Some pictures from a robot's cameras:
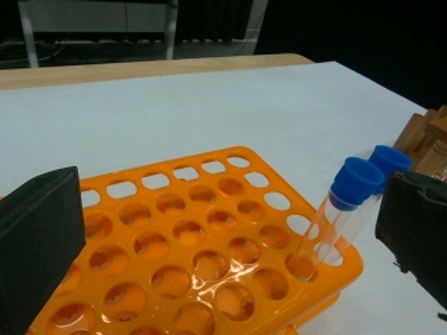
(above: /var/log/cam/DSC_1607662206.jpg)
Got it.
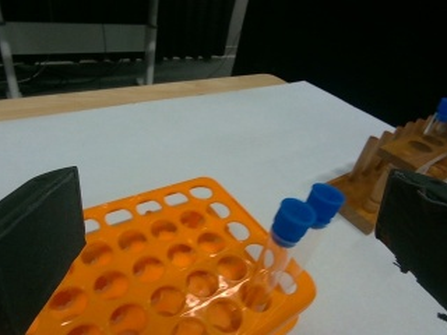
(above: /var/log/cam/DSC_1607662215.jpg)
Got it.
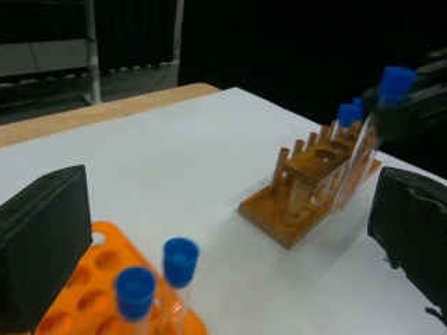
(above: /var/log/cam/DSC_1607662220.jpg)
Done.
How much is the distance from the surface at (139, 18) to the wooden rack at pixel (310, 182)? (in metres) Approximately 2.360 m.
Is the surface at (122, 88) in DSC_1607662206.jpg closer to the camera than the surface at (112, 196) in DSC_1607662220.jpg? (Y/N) N.
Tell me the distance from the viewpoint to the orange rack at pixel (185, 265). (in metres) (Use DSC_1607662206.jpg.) Approximately 0.152 m.
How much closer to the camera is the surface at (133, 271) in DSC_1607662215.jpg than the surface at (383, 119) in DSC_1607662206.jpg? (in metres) 0.300 m.
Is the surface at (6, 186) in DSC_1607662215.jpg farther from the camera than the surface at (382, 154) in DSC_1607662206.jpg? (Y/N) Y.
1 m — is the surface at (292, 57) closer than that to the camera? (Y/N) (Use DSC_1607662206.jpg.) Y.
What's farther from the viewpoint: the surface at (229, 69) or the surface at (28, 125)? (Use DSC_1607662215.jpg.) The surface at (229, 69).
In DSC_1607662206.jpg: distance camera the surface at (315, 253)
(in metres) Approximately 0.159 m.
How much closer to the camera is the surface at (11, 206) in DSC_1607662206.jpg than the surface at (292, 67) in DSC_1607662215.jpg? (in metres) 1.266 m.
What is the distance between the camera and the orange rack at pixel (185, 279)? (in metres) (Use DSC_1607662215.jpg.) Approximately 0.174 m.
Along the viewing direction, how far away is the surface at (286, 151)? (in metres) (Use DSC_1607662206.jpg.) Approximately 0.345 m.
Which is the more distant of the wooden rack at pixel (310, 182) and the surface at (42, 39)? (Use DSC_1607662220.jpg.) The surface at (42, 39).
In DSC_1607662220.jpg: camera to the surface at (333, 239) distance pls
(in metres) Approximately 0.327 m.
